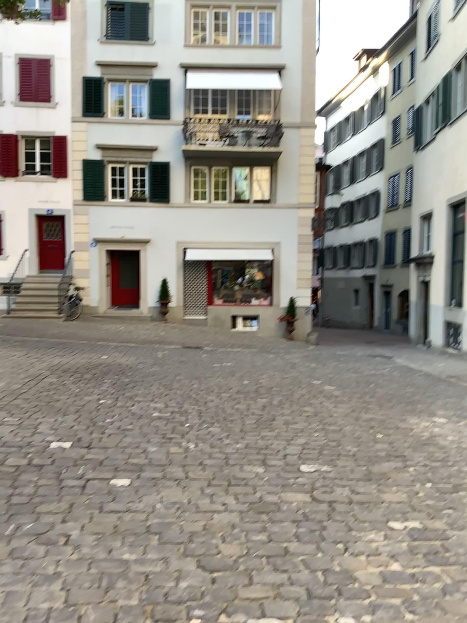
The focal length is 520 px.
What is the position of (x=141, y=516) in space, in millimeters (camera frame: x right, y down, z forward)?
(-509, 1174, 2881)

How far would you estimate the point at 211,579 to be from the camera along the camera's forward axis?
233 cm

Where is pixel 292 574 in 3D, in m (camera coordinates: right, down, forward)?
(0.27, 1.25, 2.40)

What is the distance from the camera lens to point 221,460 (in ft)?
12.9

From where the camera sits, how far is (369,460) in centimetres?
402

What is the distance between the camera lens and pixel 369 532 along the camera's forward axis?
9.32 ft

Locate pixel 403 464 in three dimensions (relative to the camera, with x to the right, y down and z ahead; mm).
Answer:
(1301, 1216, 3936)

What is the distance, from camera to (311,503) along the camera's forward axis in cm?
320

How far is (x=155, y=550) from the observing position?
2520 millimetres

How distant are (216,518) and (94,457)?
1272 millimetres

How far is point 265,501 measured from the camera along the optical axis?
320cm

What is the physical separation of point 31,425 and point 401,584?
3241mm

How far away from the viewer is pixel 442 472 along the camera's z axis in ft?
12.5

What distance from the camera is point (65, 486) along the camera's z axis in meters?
3.23
